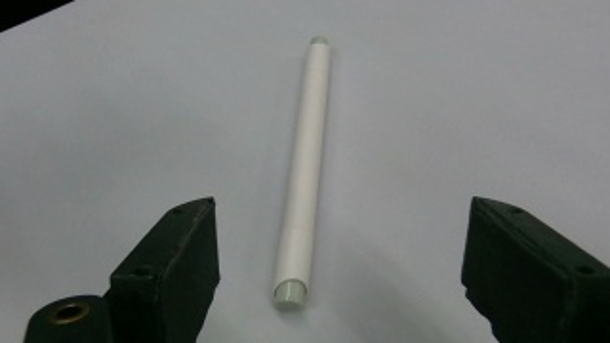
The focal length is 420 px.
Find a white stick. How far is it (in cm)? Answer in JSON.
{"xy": [294, 263], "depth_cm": 14.5}
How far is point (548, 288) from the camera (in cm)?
6.8
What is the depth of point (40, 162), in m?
0.20
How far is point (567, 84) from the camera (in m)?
0.19
